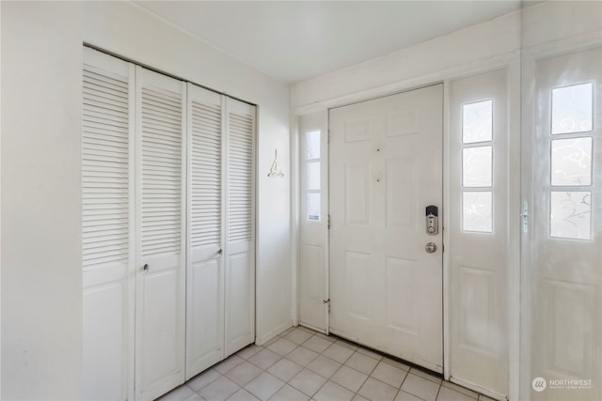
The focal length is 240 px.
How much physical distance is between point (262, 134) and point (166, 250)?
1.19 m

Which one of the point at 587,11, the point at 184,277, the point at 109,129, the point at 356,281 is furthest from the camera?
the point at 356,281

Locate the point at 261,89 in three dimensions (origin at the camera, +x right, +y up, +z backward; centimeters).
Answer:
(-34, 97, -213)

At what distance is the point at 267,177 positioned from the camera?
7.14 ft

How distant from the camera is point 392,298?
192cm

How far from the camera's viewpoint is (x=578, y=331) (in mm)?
353

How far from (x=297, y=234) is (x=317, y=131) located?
1.02 meters

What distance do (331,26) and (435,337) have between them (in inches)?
87.4

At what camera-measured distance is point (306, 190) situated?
2396mm

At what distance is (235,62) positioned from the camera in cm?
192

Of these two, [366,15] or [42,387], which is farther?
[366,15]

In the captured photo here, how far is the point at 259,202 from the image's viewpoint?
212 cm

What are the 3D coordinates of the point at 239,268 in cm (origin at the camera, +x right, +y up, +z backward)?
(-51, -56, -202)

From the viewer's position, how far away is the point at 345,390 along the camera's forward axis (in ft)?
5.26

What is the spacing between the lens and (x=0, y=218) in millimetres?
729

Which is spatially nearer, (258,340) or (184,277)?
(184,277)

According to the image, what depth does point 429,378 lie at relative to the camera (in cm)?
169

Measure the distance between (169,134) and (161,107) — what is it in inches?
6.7

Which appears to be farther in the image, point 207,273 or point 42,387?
point 207,273

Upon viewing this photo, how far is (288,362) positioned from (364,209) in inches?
52.8

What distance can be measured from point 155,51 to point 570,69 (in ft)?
5.98

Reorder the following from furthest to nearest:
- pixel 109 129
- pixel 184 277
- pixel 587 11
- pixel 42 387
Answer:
1. pixel 184 277
2. pixel 109 129
3. pixel 42 387
4. pixel 587 11

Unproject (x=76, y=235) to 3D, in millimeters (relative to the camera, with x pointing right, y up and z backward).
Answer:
(-803, -125, -874)
